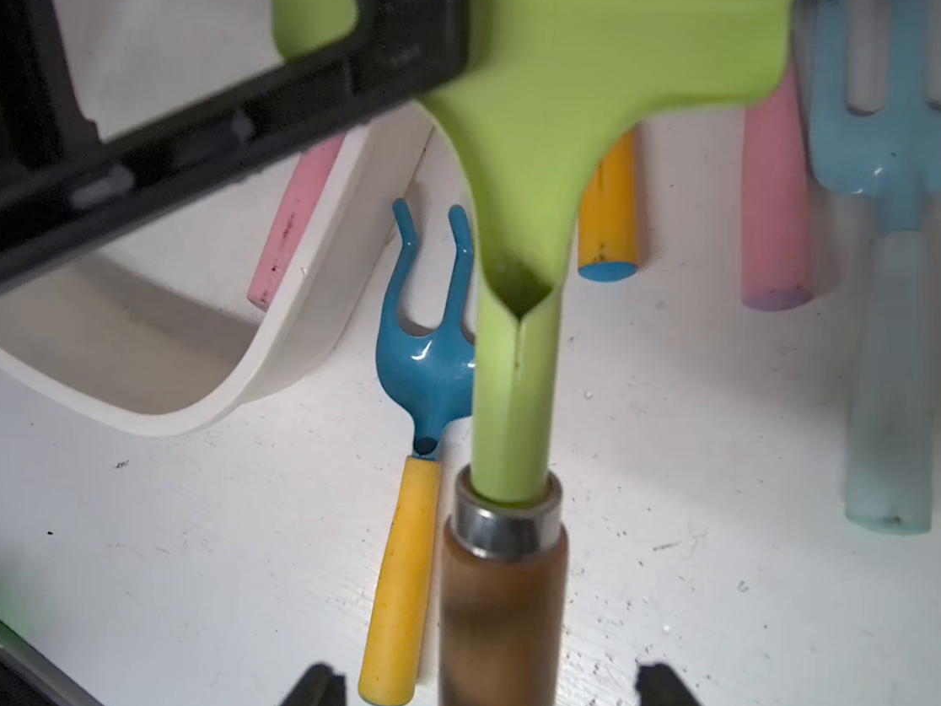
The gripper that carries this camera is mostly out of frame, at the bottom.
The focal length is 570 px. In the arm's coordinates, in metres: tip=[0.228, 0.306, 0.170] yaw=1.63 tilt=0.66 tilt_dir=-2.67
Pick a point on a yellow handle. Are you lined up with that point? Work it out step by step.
Yellow handle: pixel (387, 681)
Where the gripper would land if lowered vertically: (481, 694)
Error right in the picture ≈ -0.086 m
Error up in the picture ≈ -0.054 m (measured parallel to the ground, though from here the point appears above the landing spot)
Picture right, in the arm's axes = (cos(yaw), sin(yaw)) = (cos(1.63), sin(1.63)) = (-0.059, 0.998)
Picture up, in the arm's axes = (-sin(yaw), cos(yaw)) = (-0.998, -0.059)
Move = error right × picture right + error up × picture up = -0.086 × (-0.059, 0.998) + (-0.054) × (-0.998, -0.059) = (0.059, -0.083) m
Target = tip + move = (0.228, 0.306) + (0.059, -0.083) = (0.287, 0.223) m
Distance to move = √(0.059² + (-0.083)²) = 0.102 m
Lined up (within 0.02 m)? 0.102 ≥ 0.02, so no
